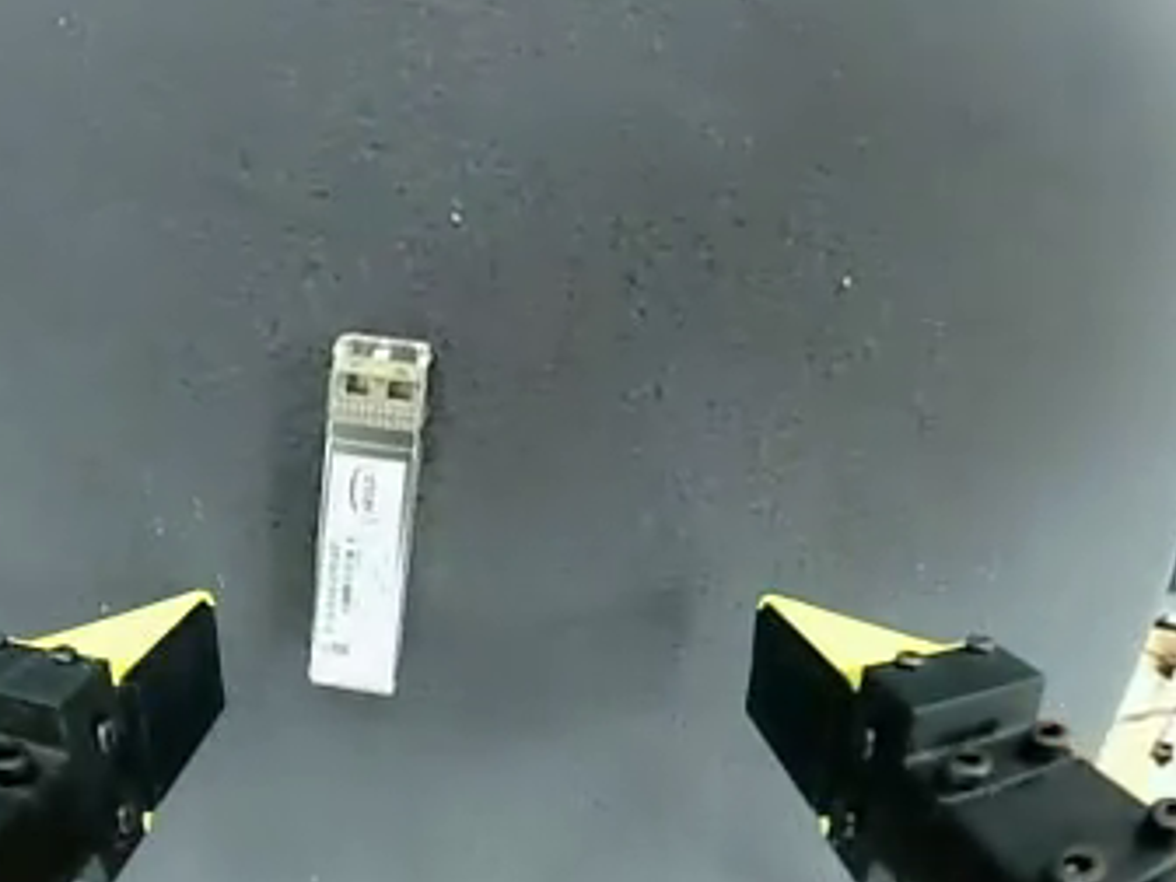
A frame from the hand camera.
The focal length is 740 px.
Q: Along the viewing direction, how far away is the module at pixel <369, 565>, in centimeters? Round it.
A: 11cm
